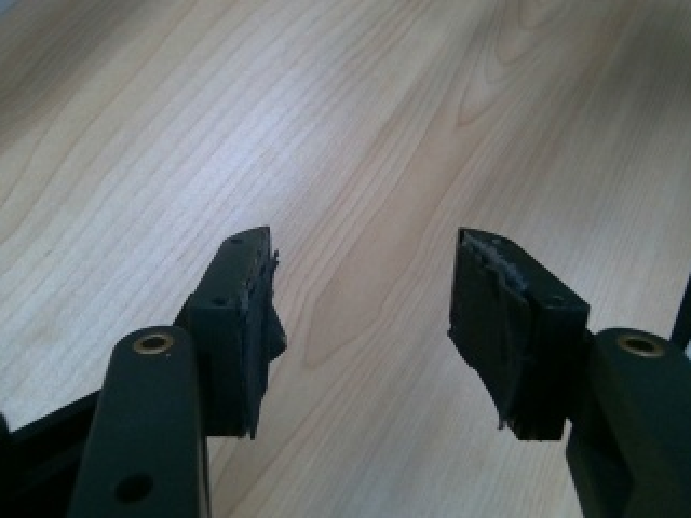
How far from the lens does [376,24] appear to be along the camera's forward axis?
218 mm

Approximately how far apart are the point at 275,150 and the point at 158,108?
4.7 centimetres

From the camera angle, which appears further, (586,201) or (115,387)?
(586,201)

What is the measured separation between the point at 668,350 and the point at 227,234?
137 mm

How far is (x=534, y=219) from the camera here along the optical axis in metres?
0.21

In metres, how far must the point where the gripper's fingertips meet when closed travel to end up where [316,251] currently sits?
0.07

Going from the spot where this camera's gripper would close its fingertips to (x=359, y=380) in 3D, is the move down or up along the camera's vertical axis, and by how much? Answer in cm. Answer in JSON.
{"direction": "down", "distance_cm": 4.1}

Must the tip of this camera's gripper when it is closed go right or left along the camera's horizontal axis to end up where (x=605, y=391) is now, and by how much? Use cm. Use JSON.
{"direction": "right", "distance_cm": 3.1}

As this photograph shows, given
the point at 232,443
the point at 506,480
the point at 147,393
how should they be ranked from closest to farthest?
the point at 147,393 → the point at 232,443 → the point at 506,480

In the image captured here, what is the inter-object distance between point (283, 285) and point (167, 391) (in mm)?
108

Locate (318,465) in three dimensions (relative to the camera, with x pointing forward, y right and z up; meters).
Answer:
(0.156, -0.009, -0.069)

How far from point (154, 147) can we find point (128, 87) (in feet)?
0.09

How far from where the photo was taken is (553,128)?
229 millimetres

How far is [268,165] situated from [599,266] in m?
0.15

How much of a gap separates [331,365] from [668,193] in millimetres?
190

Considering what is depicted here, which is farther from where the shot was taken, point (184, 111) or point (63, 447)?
point (184, 111)

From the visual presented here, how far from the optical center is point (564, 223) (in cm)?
21.3

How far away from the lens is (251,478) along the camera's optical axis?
14.9 centimetres

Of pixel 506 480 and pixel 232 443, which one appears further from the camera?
pixel 506 480

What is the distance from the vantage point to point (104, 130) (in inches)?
6.64

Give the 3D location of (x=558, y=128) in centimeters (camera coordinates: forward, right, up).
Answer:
(22.9, 10.1, 6.2)

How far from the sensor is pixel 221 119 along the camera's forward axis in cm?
18.3

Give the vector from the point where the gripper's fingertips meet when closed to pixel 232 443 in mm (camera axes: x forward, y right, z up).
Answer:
(38, -40, -58)

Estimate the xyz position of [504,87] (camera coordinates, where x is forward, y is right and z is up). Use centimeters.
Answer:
(22.8, 7.5, 8.2)

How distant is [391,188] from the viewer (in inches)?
7.66

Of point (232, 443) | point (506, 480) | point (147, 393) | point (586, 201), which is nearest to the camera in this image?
point (147, 393)

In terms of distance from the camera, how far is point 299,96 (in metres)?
0.20
